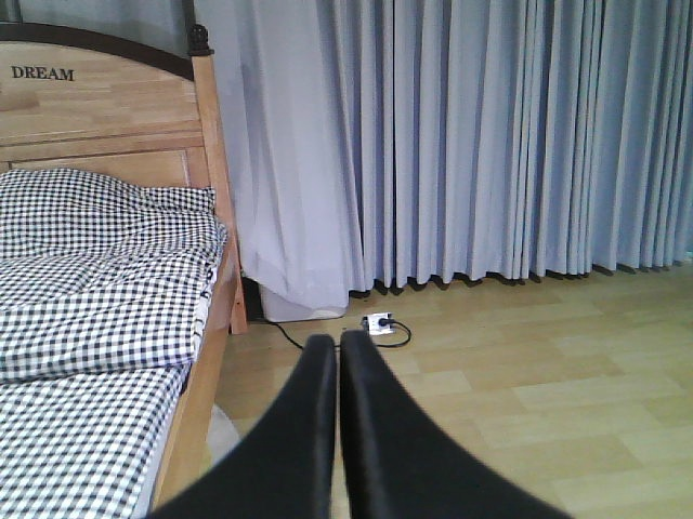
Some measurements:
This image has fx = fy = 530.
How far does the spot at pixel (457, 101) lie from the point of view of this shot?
approx. 6.9 ft

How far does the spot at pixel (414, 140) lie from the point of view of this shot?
approx. 7.1 ft

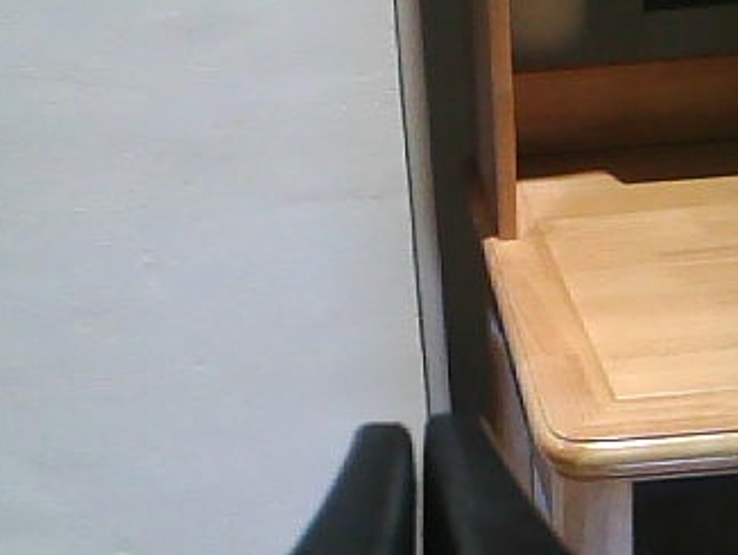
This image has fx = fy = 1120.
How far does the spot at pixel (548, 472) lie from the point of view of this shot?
approx. 1.9 ft

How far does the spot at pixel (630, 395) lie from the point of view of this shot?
approx. 2.0 ft

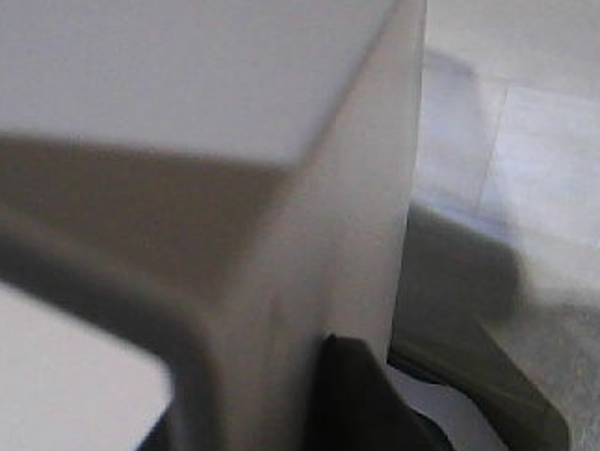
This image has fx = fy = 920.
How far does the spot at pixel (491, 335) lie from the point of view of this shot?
approx. 2.7 ft

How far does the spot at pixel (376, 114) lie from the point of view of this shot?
approx. 0.6 ft

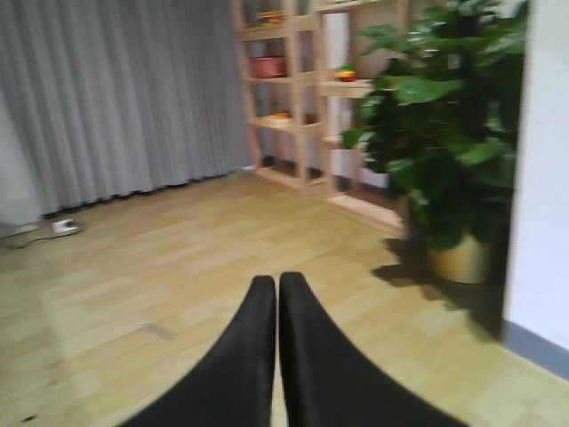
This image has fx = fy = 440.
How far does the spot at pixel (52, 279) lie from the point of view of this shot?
approx. 7.3 ft

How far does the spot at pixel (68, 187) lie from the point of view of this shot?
approx. 10.1 ft

